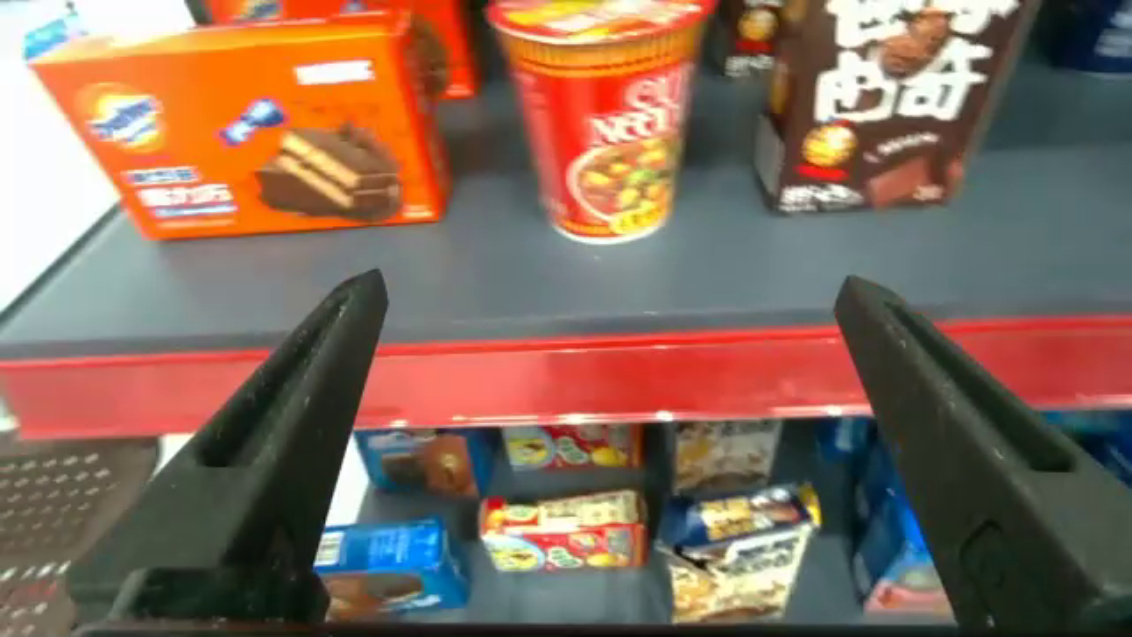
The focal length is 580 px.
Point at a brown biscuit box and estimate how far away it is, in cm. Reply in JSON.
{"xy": [887, 89], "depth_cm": 24.8}
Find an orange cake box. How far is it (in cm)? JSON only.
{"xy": [248, 122], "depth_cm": 27.6}
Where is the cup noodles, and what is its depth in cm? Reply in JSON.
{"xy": [602, 115], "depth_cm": 23.4}
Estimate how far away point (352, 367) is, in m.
0.11
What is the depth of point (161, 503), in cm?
7.3
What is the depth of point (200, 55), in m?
0.26
